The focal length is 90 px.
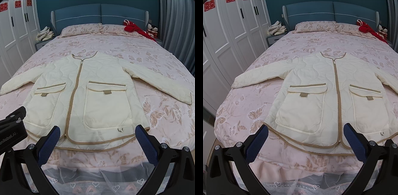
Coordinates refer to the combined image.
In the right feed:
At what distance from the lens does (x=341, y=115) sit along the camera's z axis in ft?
0.903

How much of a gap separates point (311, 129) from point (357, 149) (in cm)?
20.6

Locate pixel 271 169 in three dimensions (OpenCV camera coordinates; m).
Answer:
(-0.095, 0.223, 0.212)

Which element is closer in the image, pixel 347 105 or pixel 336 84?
pixel 347 105

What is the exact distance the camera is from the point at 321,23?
42.72 inches

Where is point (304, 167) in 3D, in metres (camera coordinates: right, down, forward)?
(0.010, 0.210, 0.218)

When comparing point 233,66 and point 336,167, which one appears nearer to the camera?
point 336,167

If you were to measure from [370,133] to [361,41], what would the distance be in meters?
1.131

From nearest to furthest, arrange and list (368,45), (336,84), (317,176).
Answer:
(317,176) < (336,84) < (368,45)

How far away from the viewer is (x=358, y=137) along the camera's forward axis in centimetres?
7.2

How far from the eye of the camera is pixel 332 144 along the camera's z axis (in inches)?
9.02

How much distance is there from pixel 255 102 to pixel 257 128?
0.137 m

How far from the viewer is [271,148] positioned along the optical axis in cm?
26.4

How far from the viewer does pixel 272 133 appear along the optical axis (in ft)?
0.969

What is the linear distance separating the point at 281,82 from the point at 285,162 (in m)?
0.368

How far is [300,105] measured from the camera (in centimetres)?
32.5

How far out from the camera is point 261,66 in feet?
2.052
